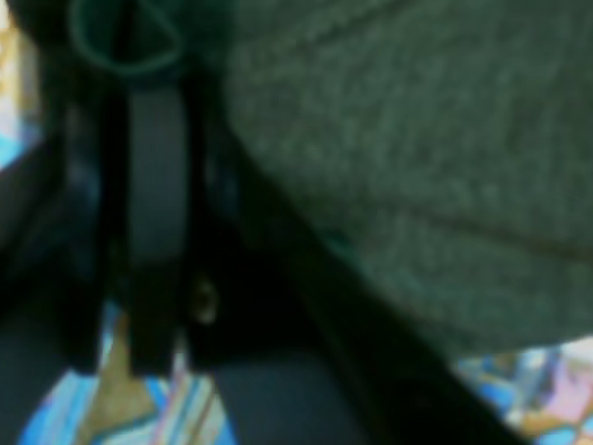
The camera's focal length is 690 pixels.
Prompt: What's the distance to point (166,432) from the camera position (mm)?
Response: 149 mm

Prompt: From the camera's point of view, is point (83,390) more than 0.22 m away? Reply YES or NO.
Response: NO

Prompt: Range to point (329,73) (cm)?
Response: 12.2 cm

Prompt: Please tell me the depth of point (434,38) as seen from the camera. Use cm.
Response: 12.4 cm

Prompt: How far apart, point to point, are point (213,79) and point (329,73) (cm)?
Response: 2.0 cm

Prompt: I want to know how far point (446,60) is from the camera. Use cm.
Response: 12.6 cm

